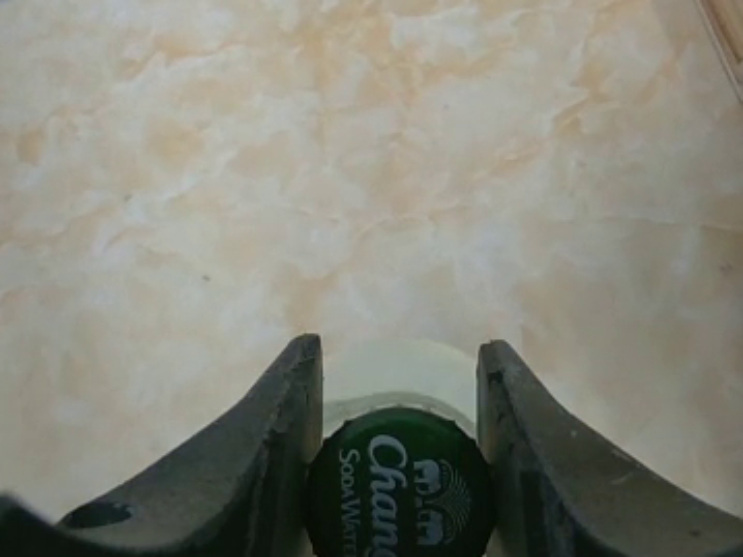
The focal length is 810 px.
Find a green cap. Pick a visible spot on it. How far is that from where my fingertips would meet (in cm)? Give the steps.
Where the fingertips would meet: pixel (404, 362), depth ≈ 14.9 cm
Green cap: pixel (400, 504), depth ≈ 11.3 cm
Ahead = object depth − fingertip depth = 11.3 − 14.9 = -3.6 cm
Right of the fingertips ≈ -0.1 cm
Down from the fingertips ≈ 1.5 cm
Total distance = √(ahead² + right² + down²) = √((-3.6)² + (-0.1)² + 1.5²) = 3.9 cm
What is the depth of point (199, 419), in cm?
35.2
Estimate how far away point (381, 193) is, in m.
0.37
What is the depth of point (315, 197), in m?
0.38
